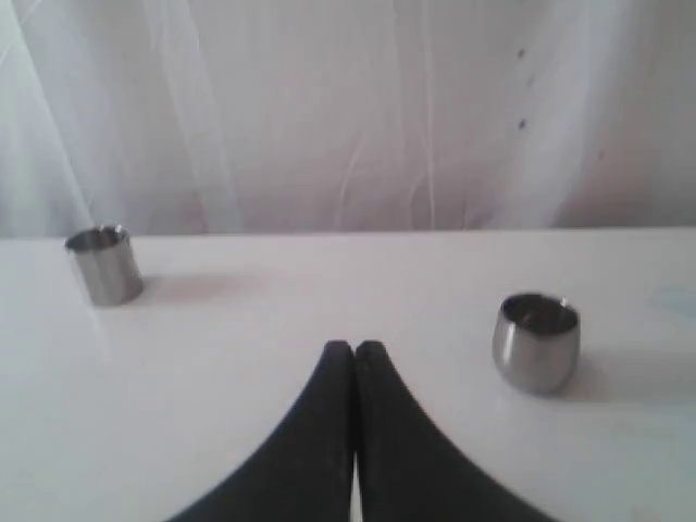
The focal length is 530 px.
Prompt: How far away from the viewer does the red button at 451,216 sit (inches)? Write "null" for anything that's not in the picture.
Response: null

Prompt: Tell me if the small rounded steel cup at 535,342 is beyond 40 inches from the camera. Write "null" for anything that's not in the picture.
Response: No

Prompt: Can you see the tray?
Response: No

